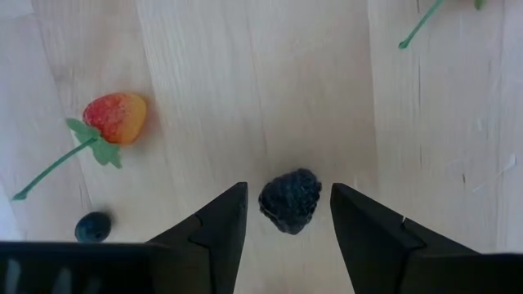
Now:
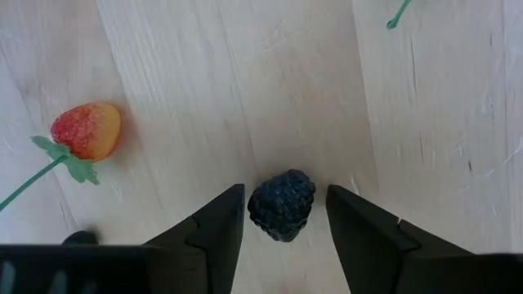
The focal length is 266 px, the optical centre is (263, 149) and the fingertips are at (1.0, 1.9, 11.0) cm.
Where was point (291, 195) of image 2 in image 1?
[300, 191]
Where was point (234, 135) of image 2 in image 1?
[250, 132]
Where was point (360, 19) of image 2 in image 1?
[375, 38]
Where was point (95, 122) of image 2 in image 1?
[124, 110]
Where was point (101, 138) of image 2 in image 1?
[129, 125]
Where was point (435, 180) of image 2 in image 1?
[431, 188]
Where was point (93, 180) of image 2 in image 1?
[116, 163]
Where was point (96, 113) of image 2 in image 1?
[126, 102]
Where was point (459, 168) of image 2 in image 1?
[454, 178]
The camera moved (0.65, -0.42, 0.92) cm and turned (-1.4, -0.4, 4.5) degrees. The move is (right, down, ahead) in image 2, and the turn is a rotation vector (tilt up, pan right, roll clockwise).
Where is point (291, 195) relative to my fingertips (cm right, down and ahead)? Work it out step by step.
In image 1: (300, 191)
Lens distortion: small
Without the rotation = (300, 191) rotated by (1.4, 0.4, -4.5) degrees = (305, 181)
Shift in x = 305 − 291 = 14 px
Pixels from centre = 305 − 263 = 42 px
Depth = (focal length × move right − pixels from centre × move ahead) / shift = (266 × 0.65 − 42 × 0.92) / 14 = (172.9 − 38.64) / 14 = 134.26 / 14 = 9.6 cm
Right of the camera = (x − centre x) × depth / focal length = (291 − 263) × 9.6 / 266 = 1.0 cm
Down from the camera = (y − centre y) × depth / focal length = (195 − 149) × 9.6 / 266 = 1.7 cm
Offset = (right, down, depth) − fingertips = (1.0, 1.7, 9.6) − (1.0, 1.9, 11.0) = (0.0, -0.2, -1.4) cm
Between the fingers? yes
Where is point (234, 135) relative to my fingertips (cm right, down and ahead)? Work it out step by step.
In image 1: (250, 132)
Lens distortion: small
Without the rotation = (250, 132) rotated by (1.4, 0.4, -4.5) degrees = (250, 126)
Shift in x = 250 − 234 = 16 px
Pixels from centre = 250 − 263 = -13 px
Depth = (focal length × move right − pixels from centre × move ahead) / shift = (266 × 0.65 − (-13) × 0.92) / 16 = (172.9 − (-11.96)) / 16 = 184.86 / 16 = 11.6 cm
Right of the camera = (x − centre x) × depth / focal length = (234 − 263) × 11.6 / 266 = -1.3 cm
Down from the camera = (y − centre y) × depth / focal length = (135 − 149) × 11.6 / 266 = -0.6 cm
Offset = (right, down, depth) − fingertips = (-1.3, -0.6, 11.6) − (1.0, 1.9, 11.0) = (-2.3, -2.5, 0.6) cm
Between the fingers? no
